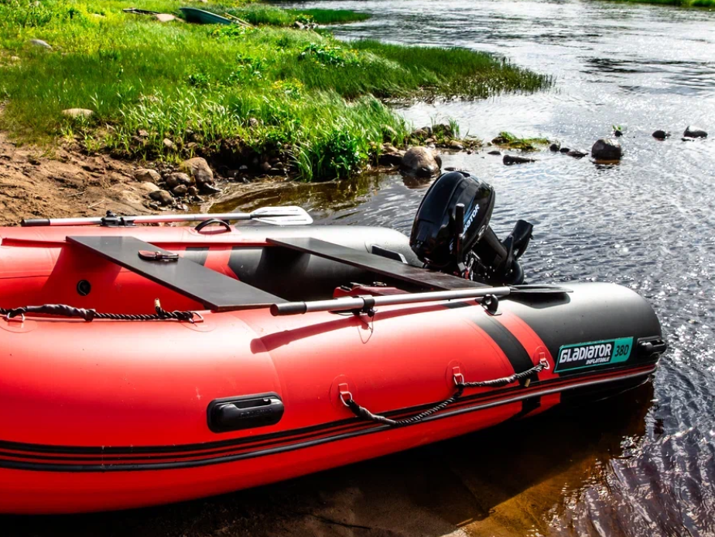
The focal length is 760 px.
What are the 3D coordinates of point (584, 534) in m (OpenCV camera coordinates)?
(0.94, 1.10, 3.13)

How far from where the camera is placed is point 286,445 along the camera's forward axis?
114 inches

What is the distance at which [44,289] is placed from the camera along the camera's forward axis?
3.73 m

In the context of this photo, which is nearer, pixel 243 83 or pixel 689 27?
pixel 243 83

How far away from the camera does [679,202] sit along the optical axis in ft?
24.8

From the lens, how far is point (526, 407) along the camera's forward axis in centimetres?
362

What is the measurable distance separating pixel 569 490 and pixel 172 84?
7.23 meters

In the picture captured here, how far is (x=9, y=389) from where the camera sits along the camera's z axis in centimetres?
252

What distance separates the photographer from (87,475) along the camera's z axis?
261cm

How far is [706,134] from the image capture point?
34.1 feet

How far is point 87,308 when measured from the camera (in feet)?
12.5

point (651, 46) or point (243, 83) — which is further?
point (651, 46)

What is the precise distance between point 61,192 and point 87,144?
3.11 ft

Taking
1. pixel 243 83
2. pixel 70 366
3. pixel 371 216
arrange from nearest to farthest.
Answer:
pixel 70 366
pixel 371 216
pixel 243 83

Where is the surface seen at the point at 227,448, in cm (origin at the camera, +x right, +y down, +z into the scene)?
(-47, 65, 278)

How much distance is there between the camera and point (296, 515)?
306 cm

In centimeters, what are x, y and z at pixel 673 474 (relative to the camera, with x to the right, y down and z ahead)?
(149, 97, 356)

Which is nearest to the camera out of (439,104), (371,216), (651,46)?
(371,216)

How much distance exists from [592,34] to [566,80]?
27.9ft

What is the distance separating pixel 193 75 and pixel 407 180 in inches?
130

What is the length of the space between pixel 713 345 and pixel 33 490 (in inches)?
156

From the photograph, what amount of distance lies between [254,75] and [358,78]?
2.09 meters

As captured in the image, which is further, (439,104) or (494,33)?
(494,33)
